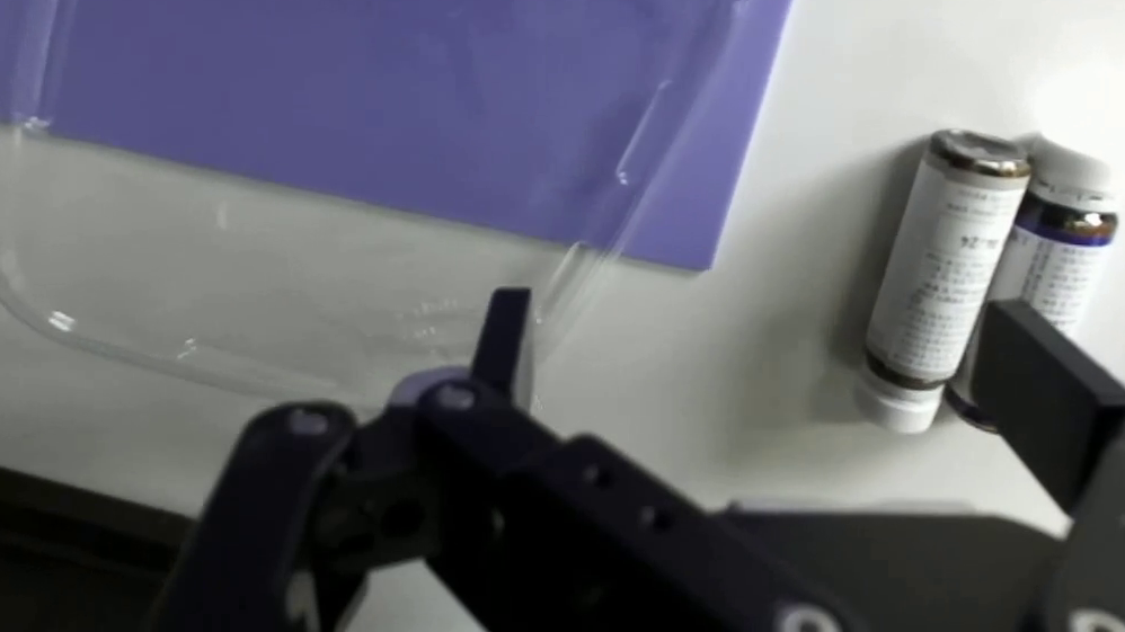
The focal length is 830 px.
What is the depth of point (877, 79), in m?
0.201
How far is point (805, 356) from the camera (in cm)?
23.5
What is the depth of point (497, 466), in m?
0.096
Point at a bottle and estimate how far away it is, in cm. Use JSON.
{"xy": [973, 177], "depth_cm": 18.5}
